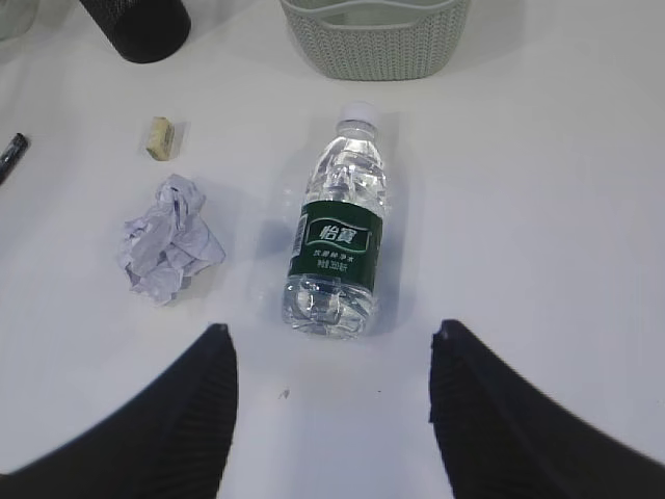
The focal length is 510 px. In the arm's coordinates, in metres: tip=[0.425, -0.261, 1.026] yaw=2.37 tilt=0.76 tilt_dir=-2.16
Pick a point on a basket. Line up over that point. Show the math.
Basket: at (380, 43)
Where the gripper would land: (384, 377)
Gap right in the picture: about 0.010 m
Gap up in the picture: about 0.243 m
Picture right, in the arm's axes = (cos(yaw), sin(yaw)) = (cos(2.37), sin(2.37)) = (-0.717, 0.697)
Picture up, in the arm's axes = (-sin(yaw), cos(yaw)) = (-0.697, -0.717)
Move = gap right * picture right + gap up * picture up = 0.010 * (-0.717, 0.697) + 0.243 * (-0.697, -0.717) = (-0.177, -0.167) m
New position = tip + move = (0.425, -0.261) + (-0.177, -0.167) = (0.248, -0.428) m
Distance to move = sqrt((-0.177)^2 + (-0.167)^2) = 0.243 m
Lined up already (within 0.02 m)? 0.243 >= 0.02, so no
